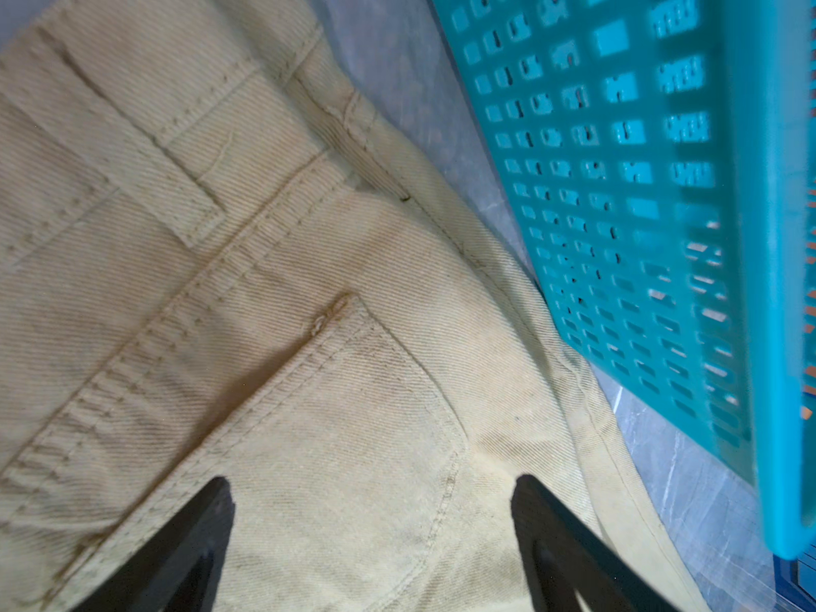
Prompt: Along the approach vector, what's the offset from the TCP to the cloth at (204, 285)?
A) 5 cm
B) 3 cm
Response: A

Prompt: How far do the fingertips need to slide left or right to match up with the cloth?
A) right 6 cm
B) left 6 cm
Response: B

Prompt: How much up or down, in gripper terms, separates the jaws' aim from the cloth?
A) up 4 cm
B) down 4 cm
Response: A

